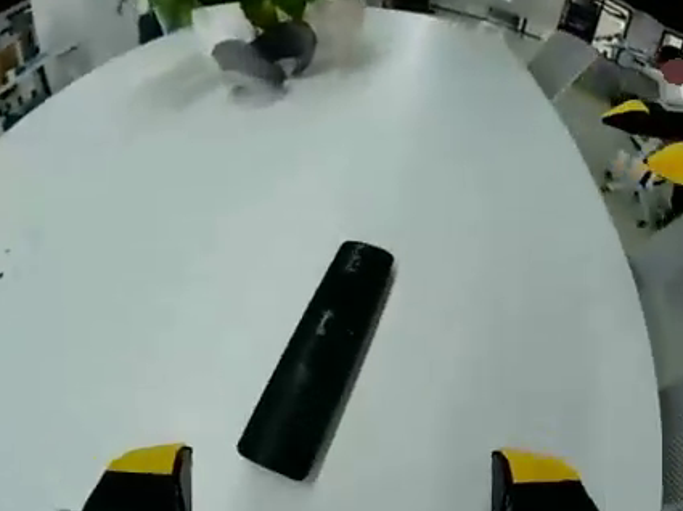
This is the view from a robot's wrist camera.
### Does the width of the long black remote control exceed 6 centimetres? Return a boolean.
false

